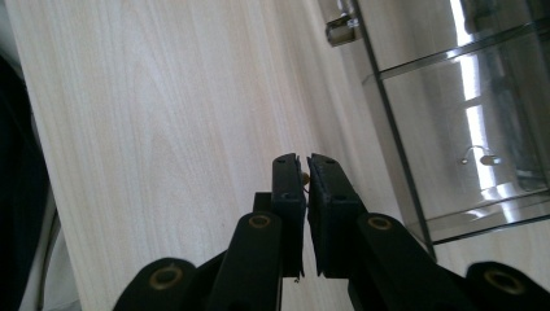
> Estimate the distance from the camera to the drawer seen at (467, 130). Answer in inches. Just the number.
6.5
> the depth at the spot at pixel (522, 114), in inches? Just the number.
6.4
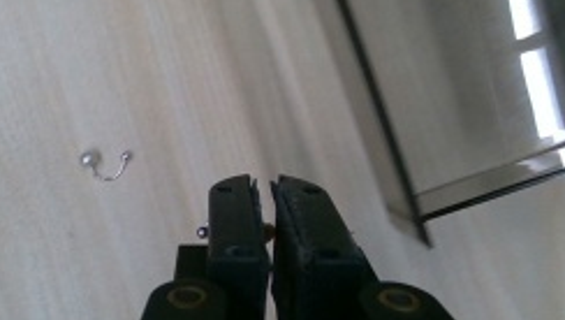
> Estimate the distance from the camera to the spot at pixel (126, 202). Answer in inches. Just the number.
6.3
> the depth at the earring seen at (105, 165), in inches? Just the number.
6.3
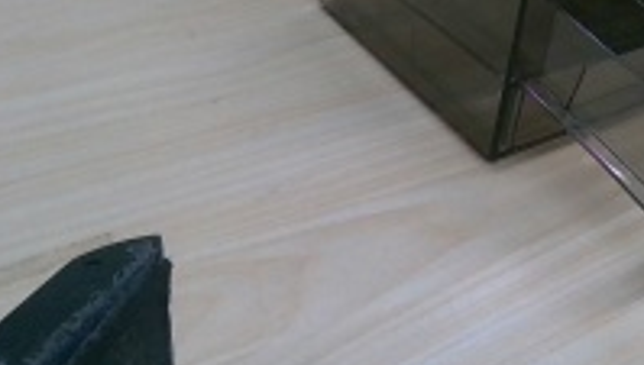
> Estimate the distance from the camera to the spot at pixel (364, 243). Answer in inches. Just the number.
9.1
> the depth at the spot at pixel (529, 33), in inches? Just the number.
9.0
